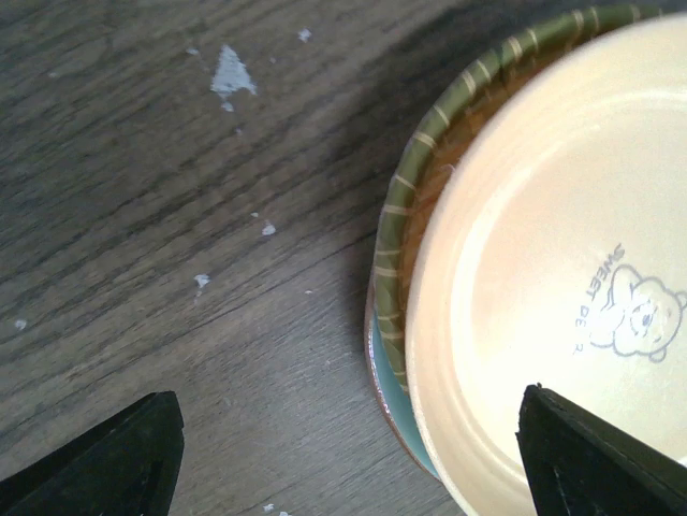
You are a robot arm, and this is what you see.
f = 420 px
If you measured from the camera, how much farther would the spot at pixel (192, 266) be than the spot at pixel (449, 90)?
~30 mm
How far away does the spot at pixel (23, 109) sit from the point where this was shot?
~144 mm
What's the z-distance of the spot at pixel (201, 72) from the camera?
~151 mm
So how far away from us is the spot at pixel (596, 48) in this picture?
~121 mm
